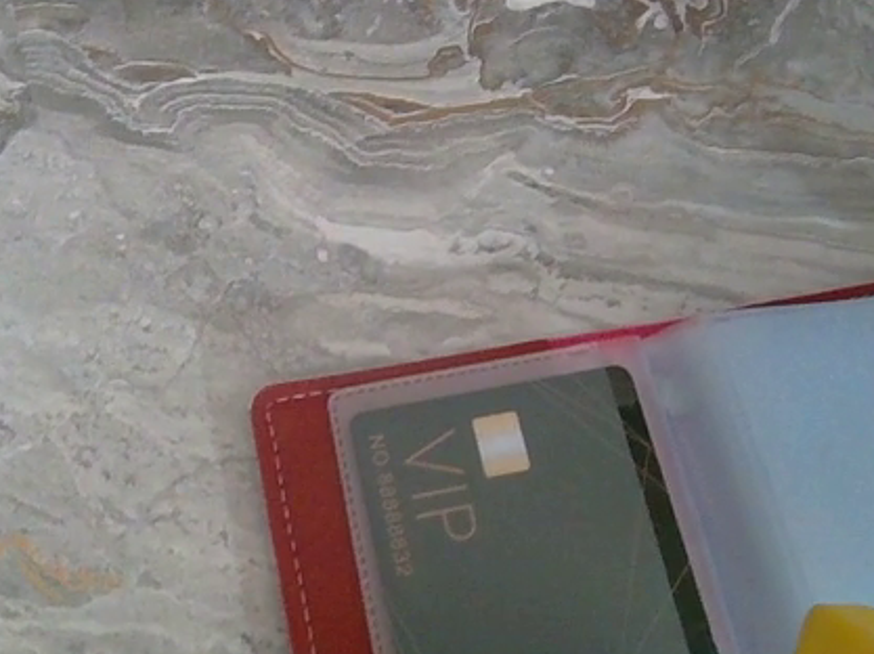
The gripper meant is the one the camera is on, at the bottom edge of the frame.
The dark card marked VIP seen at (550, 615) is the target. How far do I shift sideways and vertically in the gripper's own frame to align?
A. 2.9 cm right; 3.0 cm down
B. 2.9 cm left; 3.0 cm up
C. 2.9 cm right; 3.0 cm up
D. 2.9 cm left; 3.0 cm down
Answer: A. 2.9 cm right; 3.0 cm down
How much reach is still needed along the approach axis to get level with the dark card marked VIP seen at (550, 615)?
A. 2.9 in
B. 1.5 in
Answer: B. 1.5 in
